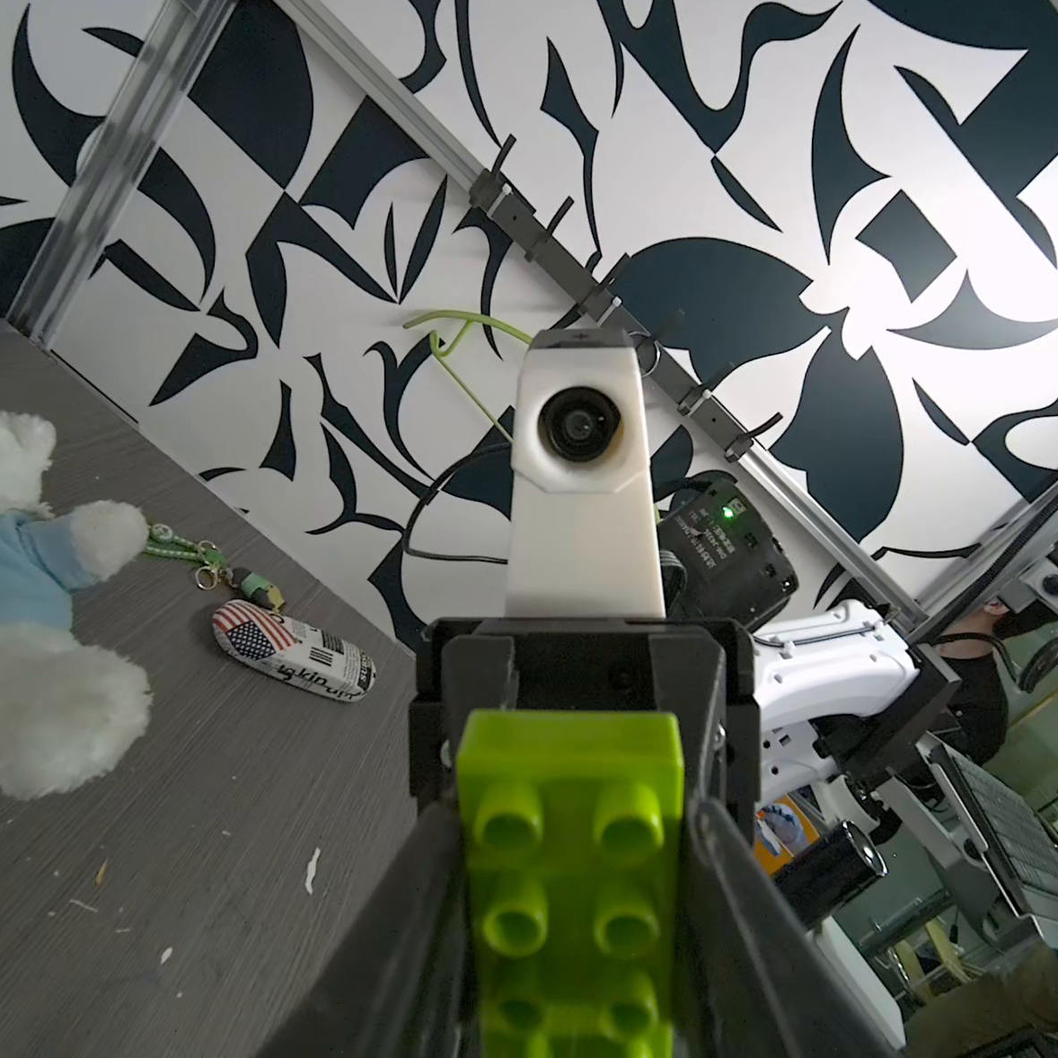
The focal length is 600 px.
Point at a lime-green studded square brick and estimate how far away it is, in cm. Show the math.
Position in the image: (566, 782)
Endpoints: (470, 884), (675, 884)
Size in pixels = 675 - 470 = 205 px
Real size ≈ 2.7 cm
Depth = focal length · real size / size in pixels = 600 · 2.7 / 205 = 7.9 cm
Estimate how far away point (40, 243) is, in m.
0.688
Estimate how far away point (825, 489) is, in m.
0.773
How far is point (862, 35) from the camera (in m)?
0.631
